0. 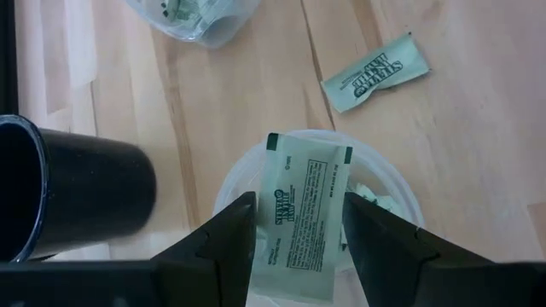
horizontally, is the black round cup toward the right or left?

left

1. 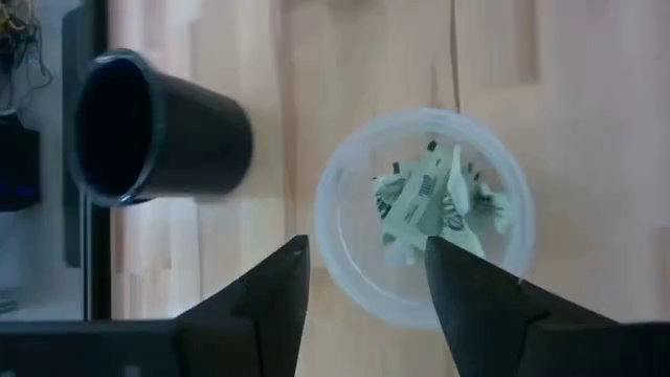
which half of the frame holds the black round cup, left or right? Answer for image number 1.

left

